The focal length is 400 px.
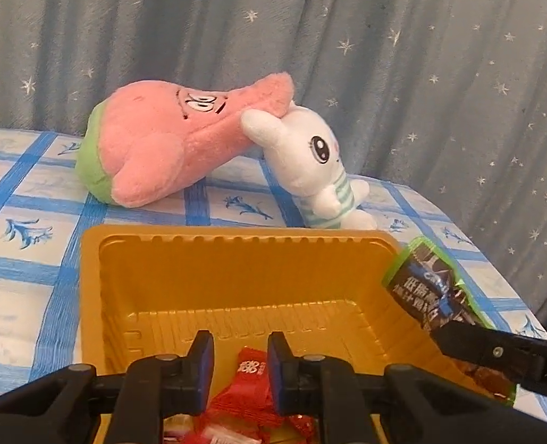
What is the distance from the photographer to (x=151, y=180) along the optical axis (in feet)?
1.11

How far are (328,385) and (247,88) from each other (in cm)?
37.2

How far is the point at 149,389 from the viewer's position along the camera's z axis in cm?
7.9

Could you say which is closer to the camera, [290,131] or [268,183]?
[290,131]

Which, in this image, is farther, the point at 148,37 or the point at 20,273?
the point at 148,37

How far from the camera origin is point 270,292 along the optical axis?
332 millimetres

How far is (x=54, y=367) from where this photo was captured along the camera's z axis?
228 mm

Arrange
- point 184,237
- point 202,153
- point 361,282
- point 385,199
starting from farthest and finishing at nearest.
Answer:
point 385,199 → point 202,153 → point 361,282 → point 184,237

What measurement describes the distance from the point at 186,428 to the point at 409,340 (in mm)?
201

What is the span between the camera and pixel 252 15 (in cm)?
51.1

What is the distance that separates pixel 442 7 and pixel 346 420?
2.533 feet

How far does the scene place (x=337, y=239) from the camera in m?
0.34

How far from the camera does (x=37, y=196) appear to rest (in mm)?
383

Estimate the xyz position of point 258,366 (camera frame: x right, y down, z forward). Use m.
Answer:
(-0.009, 0.097, 0.253)

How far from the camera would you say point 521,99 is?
70.3 cm

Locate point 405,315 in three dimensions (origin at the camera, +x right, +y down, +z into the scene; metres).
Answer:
(0.116, 0.080, 0.325)

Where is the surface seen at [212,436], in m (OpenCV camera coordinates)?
(-0.033, 0.124, 0.203)

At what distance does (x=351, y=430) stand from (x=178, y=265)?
0.777 ft

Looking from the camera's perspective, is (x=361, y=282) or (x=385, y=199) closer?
(x=361, y=282)

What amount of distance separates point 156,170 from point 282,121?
14.6 cm

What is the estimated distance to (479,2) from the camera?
0.62 metres

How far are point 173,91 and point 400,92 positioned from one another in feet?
1.56

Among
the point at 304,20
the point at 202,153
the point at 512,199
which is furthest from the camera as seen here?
the point at 512,199
